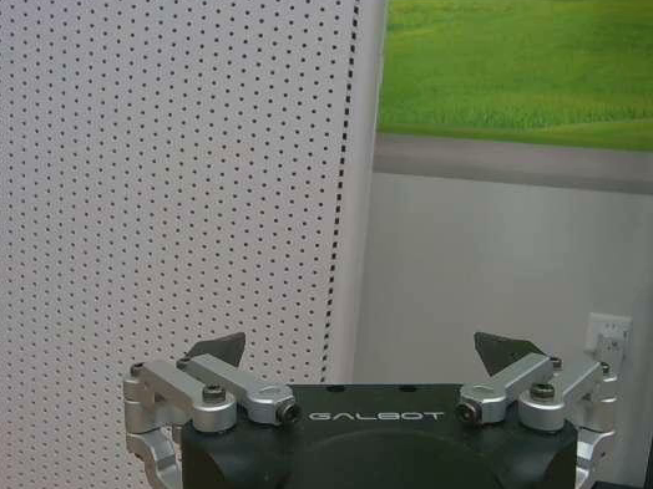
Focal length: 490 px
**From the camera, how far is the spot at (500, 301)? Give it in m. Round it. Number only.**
1.05

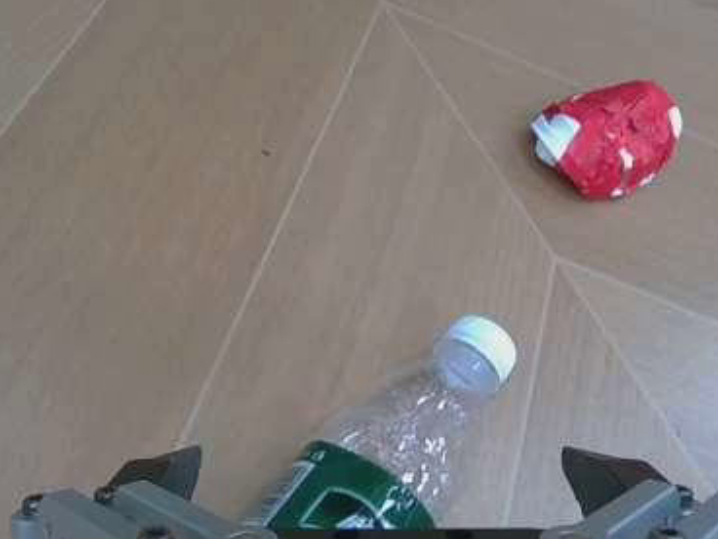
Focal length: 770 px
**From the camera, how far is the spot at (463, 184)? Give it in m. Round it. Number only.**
0.43

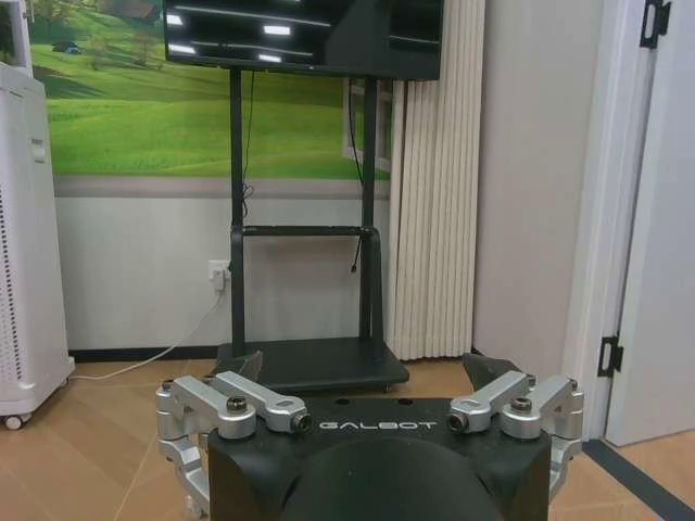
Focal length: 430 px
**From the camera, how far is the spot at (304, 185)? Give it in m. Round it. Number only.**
1.77

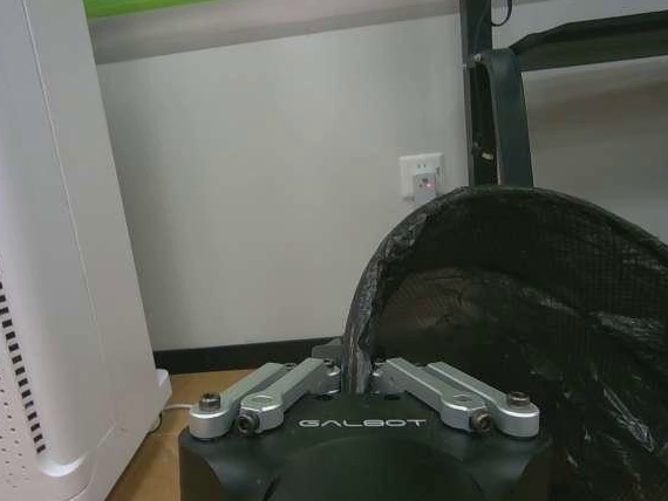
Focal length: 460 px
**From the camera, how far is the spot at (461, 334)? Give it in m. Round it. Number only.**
0.28

